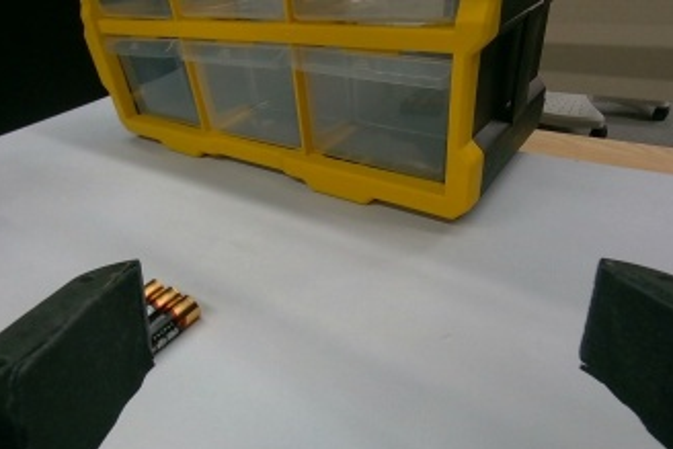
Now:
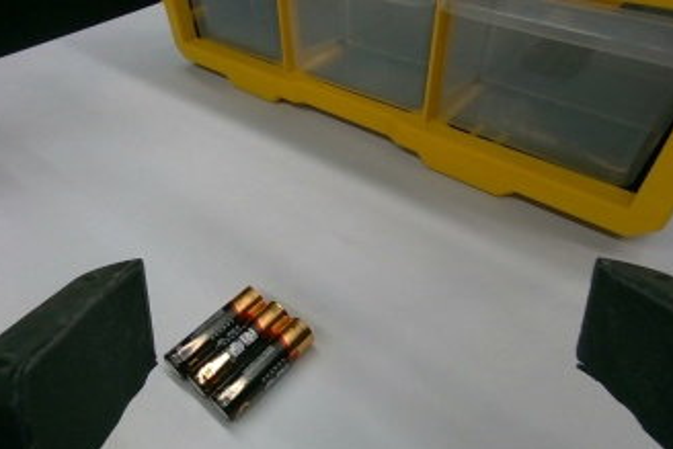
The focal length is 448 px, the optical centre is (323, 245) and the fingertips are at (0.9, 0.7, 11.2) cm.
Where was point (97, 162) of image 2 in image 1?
[48, 214]
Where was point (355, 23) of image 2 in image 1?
[261, 91]
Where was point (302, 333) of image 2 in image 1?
[190, 306]
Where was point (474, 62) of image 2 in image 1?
[346, 109]
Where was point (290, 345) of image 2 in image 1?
[179, 315]
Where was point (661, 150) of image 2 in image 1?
[447, 148]
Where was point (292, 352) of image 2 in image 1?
[181, 320]
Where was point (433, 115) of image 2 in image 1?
[311, 149]
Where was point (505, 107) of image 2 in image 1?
[370, 139]
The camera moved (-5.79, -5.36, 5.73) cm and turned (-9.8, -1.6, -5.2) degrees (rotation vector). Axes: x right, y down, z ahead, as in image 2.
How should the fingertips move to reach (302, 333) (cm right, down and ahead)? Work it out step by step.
Same point in image 1: (190, 306)
Lens distortion: small
With the camera's turn undone = (190, 306) rotated by (9.8, 1.6, 5.2) degrees = (203, 217)
Disparity in y = 217 − 333 = -116 px
Pixels from centre = 217 − 245 = -28 px
Depth = (focal length × move down − pixels from centre × move ahead) / disparity = (448 × (-5.36) − (-28) × 5.73) / (-116) = (-2401.28 − (-160.44)) / (-116) = -2240.84 / (-116) = 19.3 cm
Right of the camera = (x − centre x) × depth / focal length = (302 − 323) × 19.3 / 448 = -0.9 cm
Down from the camera = (y − centre y) × depth / focal length = (333 − 245) × 19.3 / 448 = 3.8 cm
Offset = (right, down, depth) − fingertips = (-0.9, 3.8, 19.3) − (0.9, 0.7, 11.2) = (-1.8, 3.1, 8.1) cm
Would closing now pinch that exact spot? no
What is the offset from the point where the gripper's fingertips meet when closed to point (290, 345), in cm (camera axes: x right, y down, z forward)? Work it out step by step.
Same point in image 1: (179, 315)
Lens distortion: small
With the camera's turn undone = (179, 315) rotated by (9.8, 1.6, 5.2) degrees = (192, 225)
Disparity in y = 225 − 345 = -120 px
Pixels from centre = 225 − 245 = -20 px
Depth = (focal length × move down − pixels from centre × move ahead) / disparity = (448 × (-5.36) − (-20) × 5.73) / (-120) = (-2401.28 − (-114.6)) / (-120) = -2286.68 / (-120) = 19.1 cm
Right of the camera = (x − centre x) × depth / focal length = (290 − 323) × 19.1 / 448 = -1.4 cm
Down from the camera = (y − centre y) × depth / focal length = (345 − 245) × 19.1 / 448 = 4.3 cm
Offset = (right, down, depth) − fingertips = (-1.4, 4.3, 19.1) − (0.9, 0.7, 11.2) = (-2.3, 3.6, 7.9) cm
Would closing now pinch that exact spot? no
